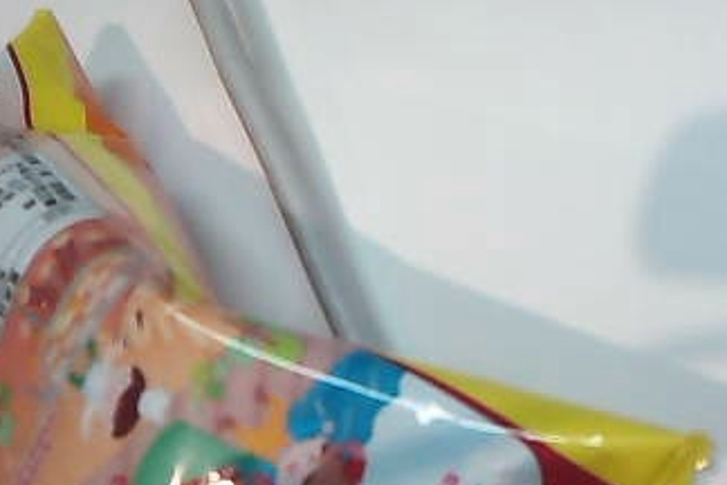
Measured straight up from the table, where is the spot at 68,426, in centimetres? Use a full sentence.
Measured up from the table, the spot at 68,426 is at 6.7 cm.

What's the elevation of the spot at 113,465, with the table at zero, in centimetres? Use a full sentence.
Measured up from the table, the spot at 113,465 is at 6.6 cm.

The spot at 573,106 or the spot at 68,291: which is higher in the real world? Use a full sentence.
Of the spot at 573,106 and the spot at 68,291, the spot at 68,291 is higher.

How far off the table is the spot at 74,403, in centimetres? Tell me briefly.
The spot at 74,403 is 6.7 cm above the table.

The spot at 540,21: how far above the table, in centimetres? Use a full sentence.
Measured up from the table, the spot at 540,21 is at 0.0 cm.

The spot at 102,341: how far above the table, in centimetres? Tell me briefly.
The spot at 102,341 is 6.7 cm above the table.

